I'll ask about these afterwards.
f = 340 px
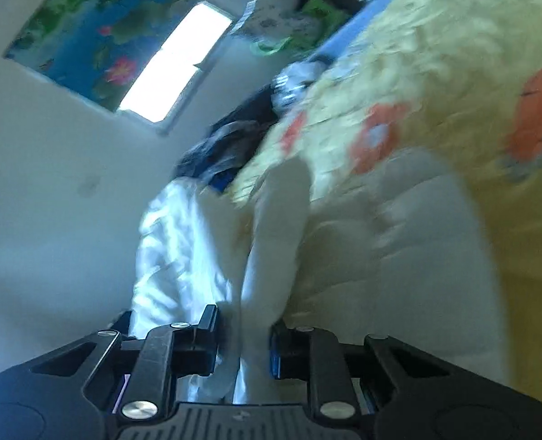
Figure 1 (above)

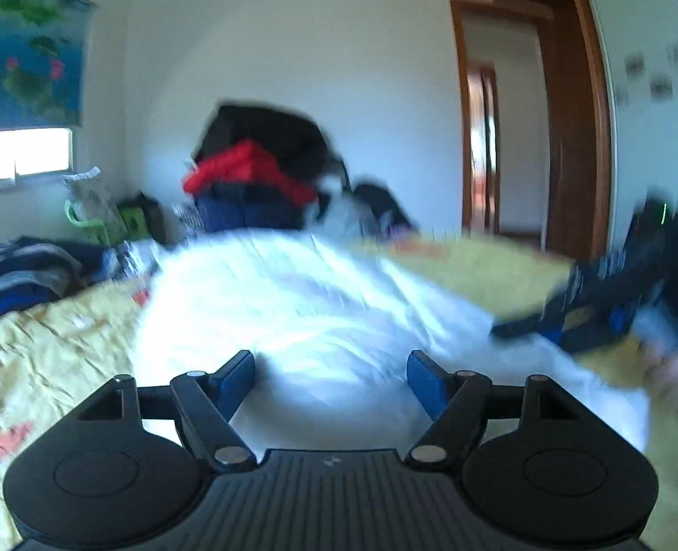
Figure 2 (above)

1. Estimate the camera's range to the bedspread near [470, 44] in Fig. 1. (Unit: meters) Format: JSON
{"estimate_m": 0.24}
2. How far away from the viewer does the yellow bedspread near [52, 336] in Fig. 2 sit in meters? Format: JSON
{"estimate_m": 0.35}
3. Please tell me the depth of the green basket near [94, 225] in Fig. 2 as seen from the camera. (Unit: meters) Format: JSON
{"estimate_m": 1.58}
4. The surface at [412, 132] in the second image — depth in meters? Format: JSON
{"estimate_m": 2.00}
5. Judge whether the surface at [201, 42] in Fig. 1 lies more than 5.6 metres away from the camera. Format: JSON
{"estimate": false}
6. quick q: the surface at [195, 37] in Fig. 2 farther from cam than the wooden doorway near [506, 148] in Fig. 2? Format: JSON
{"estimate": false}
